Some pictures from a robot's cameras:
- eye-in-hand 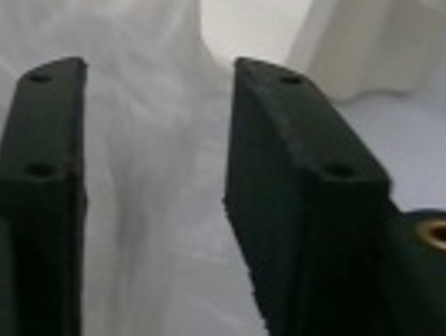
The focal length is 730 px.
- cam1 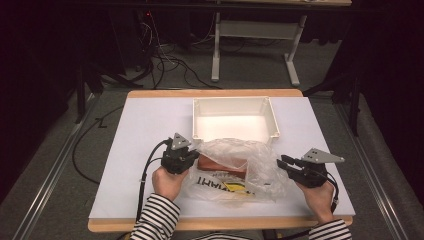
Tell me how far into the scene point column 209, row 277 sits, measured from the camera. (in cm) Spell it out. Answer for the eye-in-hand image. nineteen centimetres
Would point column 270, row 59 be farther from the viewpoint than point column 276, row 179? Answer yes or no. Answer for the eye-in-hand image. yes
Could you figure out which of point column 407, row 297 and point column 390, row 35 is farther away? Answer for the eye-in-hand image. point column 390, row 35
